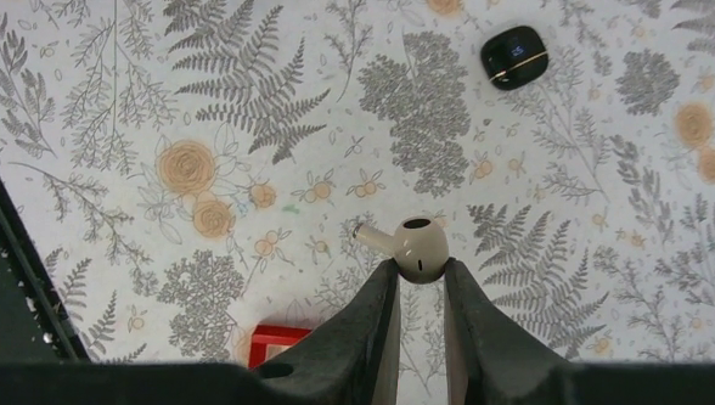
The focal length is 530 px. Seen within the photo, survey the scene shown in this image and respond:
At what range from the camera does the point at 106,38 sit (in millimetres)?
400

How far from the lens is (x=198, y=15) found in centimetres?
40.5

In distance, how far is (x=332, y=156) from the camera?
41.1 cm

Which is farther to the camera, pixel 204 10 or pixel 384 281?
pixel 204 10

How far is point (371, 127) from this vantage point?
0.413m

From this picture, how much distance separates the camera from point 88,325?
39.4cm

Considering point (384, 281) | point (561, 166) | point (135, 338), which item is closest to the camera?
point (384, 281)

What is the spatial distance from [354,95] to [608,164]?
0.223m

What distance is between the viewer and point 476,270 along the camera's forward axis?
41.7cm

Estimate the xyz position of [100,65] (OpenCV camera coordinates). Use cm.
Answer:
(-18.1, -9.8, 39.9)

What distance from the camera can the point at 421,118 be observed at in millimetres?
417

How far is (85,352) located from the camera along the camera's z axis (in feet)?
1.294

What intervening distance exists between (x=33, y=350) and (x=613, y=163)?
1.523ft

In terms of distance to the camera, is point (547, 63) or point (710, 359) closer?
point (547, 63)

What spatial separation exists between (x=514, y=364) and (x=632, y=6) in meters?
0.464

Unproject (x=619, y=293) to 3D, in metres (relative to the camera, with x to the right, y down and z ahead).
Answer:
(0.225, 0.079, 0.427)

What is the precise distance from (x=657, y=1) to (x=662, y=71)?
6.2cm

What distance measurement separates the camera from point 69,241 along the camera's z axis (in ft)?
1.295

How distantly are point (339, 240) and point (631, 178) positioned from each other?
25.6 cm

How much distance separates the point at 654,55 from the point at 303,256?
348 mm

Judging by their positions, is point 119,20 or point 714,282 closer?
point 119,20

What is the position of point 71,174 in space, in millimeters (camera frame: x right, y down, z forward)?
(-199, -20, 396)

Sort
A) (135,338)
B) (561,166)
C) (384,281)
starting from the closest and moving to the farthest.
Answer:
(384,281), (135,338), (561,166)
